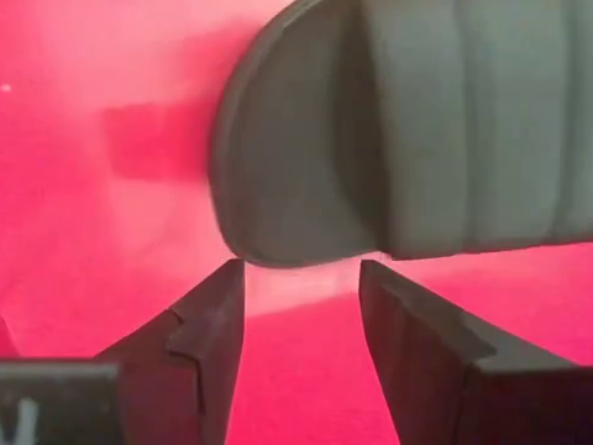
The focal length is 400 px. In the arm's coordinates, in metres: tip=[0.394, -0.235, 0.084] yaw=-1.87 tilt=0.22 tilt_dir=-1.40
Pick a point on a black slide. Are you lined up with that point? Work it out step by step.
Black slide: at (449, 124)
Where the gripper would land: (265, 237)
Error right in the picture ≈ 0.044 m
Error up in the picture ≈ 0.044 m
Picture right, in the arm's axes = (cos(yaw), sin(yaw)) = (cos(-1.87), sin(-1.87)) = (-0.295, -0.956)
Picture up, in the arm's axes = (-sin(yaw), cos(yaw)) = (0.956, -0.295)
Move = error right * picture right + error up * picture up = 0.044 * (-0.295, -0.956) + 0.044 * (0.956, -0.295) = (0.029, -0.055) m
Target = tip + move = (0.394, -0.235) + (0.029, -0.055) = (0.423, -0.290) m
Distance to move = sqrt(0.029^2 + (-0.055)^2) = 0.062 m
Lined up (within 0.02 m)? 0.062 >= 0.02, so no
